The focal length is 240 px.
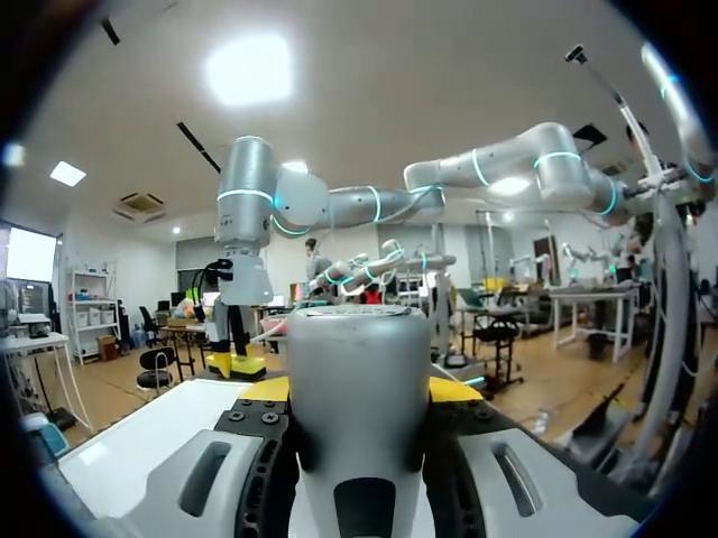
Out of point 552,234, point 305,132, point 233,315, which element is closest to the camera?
point 233,315

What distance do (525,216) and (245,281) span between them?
5737mm

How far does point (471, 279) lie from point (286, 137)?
4.574 m

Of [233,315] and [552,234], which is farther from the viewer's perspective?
[552,234]

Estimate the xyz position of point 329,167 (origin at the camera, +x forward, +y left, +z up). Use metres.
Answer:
(2.923, 0.472, 1.473)

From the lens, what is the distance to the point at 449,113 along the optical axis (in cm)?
185.7

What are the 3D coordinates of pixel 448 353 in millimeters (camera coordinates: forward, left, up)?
(2006, -766, -701)

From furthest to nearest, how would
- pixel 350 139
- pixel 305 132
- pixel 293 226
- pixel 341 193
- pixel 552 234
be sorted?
pixel 552 234, pixel 350 139, pixel 305 132, pixel 341 193, pixel 293 226

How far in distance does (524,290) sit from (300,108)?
12.356 feet

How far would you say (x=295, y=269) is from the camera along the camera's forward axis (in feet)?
15.104

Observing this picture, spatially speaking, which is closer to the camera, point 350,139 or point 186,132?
point 186,132

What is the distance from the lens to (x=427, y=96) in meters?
1.643

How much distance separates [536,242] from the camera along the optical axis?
4.369 meters

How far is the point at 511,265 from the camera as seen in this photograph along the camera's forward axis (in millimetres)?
4313

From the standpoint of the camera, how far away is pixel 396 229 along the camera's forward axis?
4823mm

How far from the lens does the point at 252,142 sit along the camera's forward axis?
0.319 m

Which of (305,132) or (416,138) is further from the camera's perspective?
(416,138)

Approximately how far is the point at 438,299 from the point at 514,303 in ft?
2.378

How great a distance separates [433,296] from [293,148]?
7.288 feet

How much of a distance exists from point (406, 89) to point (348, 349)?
2.256 metres

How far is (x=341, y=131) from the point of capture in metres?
2.169

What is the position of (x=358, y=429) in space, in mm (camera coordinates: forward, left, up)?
(64, 2, -48)

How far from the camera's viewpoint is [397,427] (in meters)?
0.066
